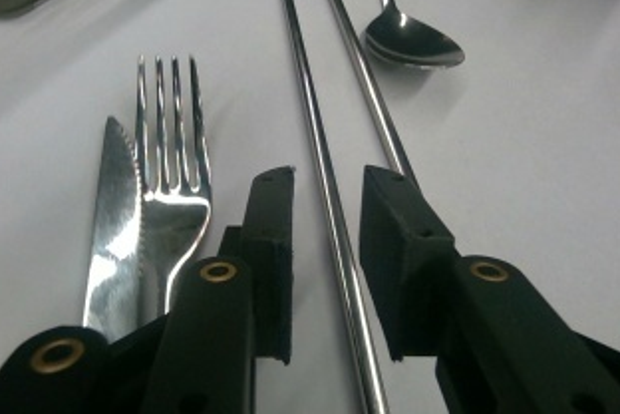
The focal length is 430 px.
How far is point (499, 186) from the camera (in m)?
0.160
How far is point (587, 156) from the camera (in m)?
0.173
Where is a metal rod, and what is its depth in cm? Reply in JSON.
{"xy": [368, 361], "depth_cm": 12.6}
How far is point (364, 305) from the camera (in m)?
0.134
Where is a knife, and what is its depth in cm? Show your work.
Location: (110, 309)
Opposite edges: (93, 229), (137, 230)
Span in pixels = sqrt((137 - 93)^2 + (230 - 229)^2) = 44 px
True span ≈ 1.3 cm
Depth = focal length * true span / span in pixels = 430 * 1.3 / 44 = 12.7 cm
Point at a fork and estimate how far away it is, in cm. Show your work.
Location: (175, 186)
Opposite edges: (143, 190), (209, 187)
Span in pixels = sqrt((209 - 143)^2 + (190 - 187)^2) = 66 px
True span ≈ 2.0 cm
Depth = focal length * true span / span in pixels = 430 * 2.0 / 66 = 13.0 cm
